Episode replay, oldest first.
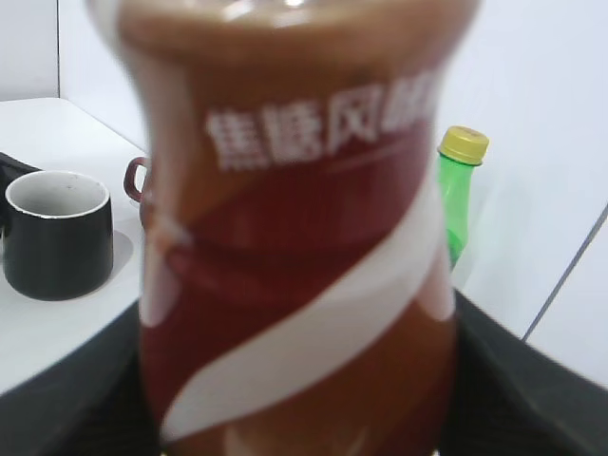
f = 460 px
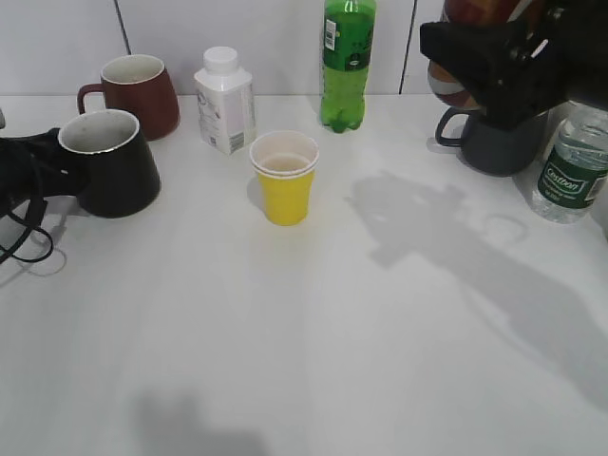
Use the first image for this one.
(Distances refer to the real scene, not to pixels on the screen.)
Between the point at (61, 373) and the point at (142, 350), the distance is 0.5 inches.
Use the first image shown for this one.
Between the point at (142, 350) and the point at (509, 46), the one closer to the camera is the point at (142, 350).
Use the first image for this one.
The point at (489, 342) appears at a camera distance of 3.3 inches.
